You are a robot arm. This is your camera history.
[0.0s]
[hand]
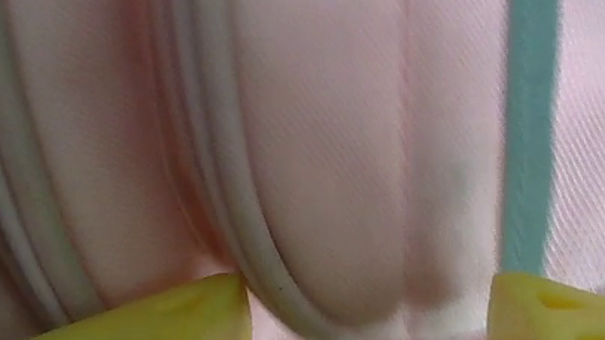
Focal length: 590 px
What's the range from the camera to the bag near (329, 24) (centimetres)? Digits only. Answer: 9.1
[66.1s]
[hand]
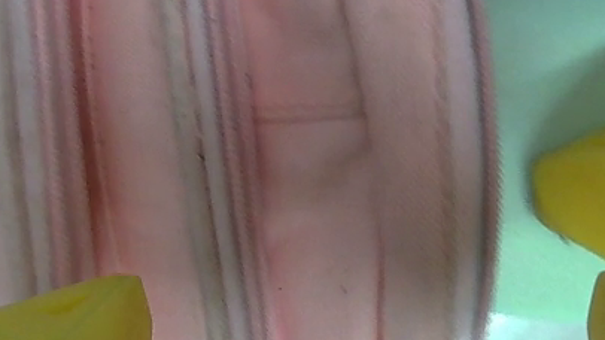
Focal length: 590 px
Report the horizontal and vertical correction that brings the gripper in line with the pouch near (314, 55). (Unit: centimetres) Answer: 0.9 to the left and 3.3 up
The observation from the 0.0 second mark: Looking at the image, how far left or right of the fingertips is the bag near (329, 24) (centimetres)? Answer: 0.6 to the left
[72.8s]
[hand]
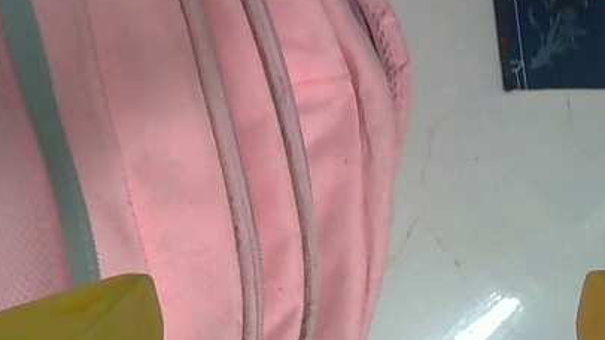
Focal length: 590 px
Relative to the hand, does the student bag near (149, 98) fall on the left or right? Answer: left
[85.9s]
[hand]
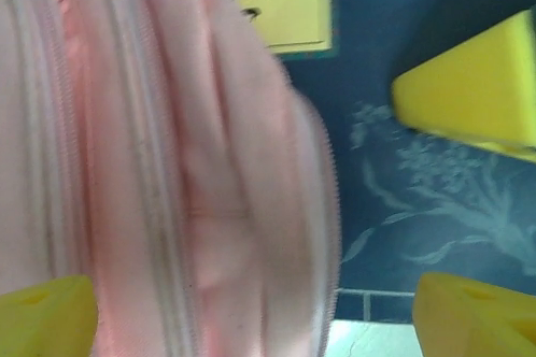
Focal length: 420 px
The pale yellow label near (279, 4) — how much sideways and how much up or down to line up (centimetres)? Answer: 0.8 to the right and 5.2 up
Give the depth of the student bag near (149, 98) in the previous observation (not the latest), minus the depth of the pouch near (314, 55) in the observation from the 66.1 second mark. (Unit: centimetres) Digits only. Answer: 8.6
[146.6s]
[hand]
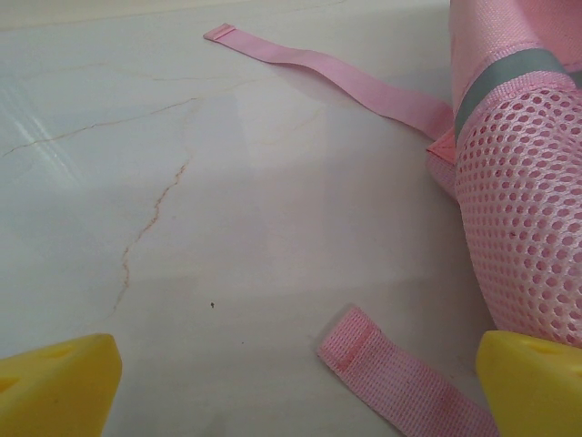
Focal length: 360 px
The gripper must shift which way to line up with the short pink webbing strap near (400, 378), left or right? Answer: right
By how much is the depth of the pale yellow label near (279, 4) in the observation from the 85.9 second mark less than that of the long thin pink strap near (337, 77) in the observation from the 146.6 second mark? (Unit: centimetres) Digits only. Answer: 12.4
